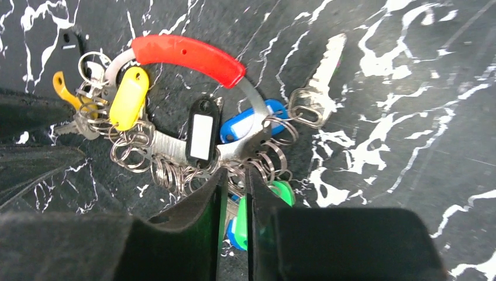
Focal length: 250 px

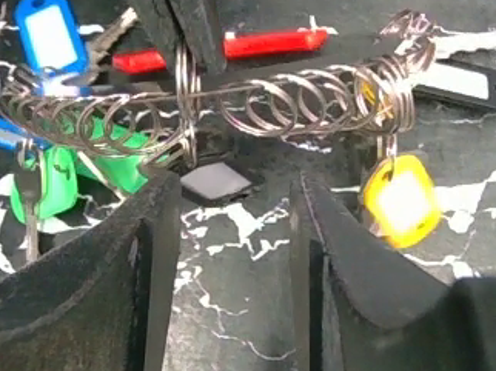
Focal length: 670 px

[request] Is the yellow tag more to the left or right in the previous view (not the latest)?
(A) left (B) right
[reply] (A) left
